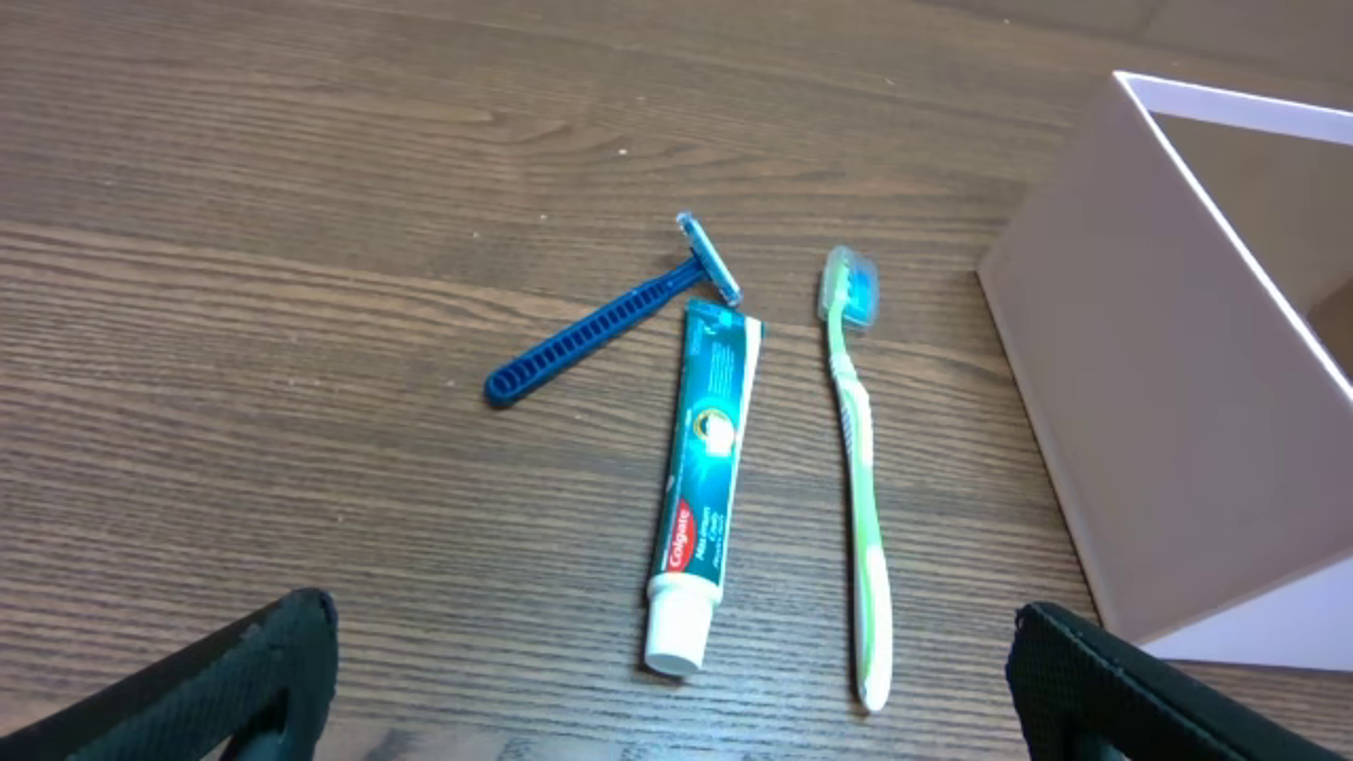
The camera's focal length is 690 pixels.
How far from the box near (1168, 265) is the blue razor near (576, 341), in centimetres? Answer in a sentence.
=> They're about 20.3 cm apart.
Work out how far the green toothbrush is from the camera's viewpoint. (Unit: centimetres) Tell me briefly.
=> 29.9 cm, roughly.
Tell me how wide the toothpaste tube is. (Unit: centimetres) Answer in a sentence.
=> I'd put it at 2.0 cm.
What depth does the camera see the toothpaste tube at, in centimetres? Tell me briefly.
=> Around 26.7 cm.
